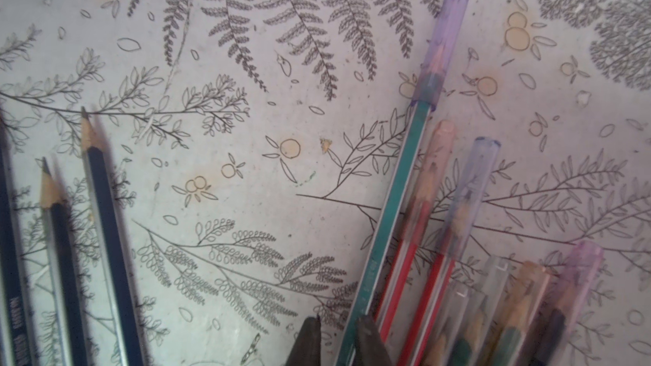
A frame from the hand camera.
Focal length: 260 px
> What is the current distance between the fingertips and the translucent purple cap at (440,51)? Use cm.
11.4cm
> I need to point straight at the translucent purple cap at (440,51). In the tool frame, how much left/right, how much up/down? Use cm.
right 4.3cm; up 8.6cm
